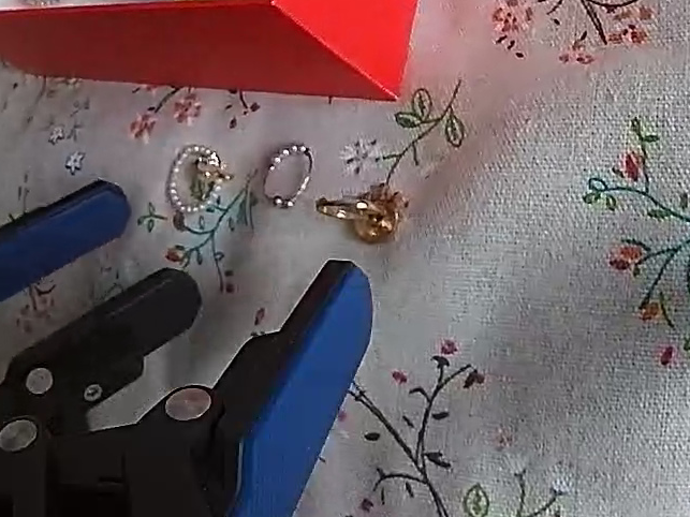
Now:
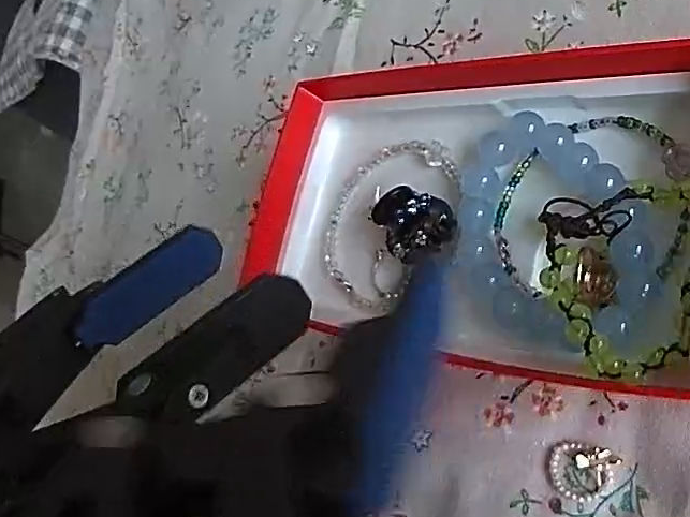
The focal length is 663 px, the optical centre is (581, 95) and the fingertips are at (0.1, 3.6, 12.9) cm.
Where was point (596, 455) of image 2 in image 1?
[221, 160]
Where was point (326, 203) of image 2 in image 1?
out of view
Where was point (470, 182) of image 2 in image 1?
out of view
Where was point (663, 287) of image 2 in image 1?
out of view
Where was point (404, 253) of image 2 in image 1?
out of view
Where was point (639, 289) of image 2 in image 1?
out of view
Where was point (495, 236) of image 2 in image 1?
out of view
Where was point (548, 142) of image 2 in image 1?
out of view
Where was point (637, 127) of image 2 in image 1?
out of view
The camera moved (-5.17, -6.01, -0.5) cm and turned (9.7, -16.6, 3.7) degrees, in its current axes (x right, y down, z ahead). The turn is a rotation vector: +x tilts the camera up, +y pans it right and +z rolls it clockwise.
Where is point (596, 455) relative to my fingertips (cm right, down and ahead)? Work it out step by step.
Match in image 1: (221, 160)
Lens distortion: too large to triangulate
Depth by eye ≈ 18.5 cm
Right of the camera ≈ 0.5 cm
Down from the camera ≈ 11.2 cm
Offset = (right, down, depth) - fingertips = (0.5, 11.2, 18.5) - (0.1, 3.6, 12.9) = (0.4, 7.6, 5.6) cm
Between the fingers? no
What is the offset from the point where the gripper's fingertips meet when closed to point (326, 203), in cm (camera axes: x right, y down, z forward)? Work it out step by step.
Match in image 1: out of view, so can't triangulate
Depth by eye ≈ 24.1 cm
Right of the camera ≈ -9.9 cm
Down from the camera ≈ 4.2 cm
Offset = (right, down, depth) - fingertips = (-9.9, 4.2, 24.1) - (0.1, 3.6, 12.9) = (-10.0, 0.6, 11.2) cm
Between the fingers? no
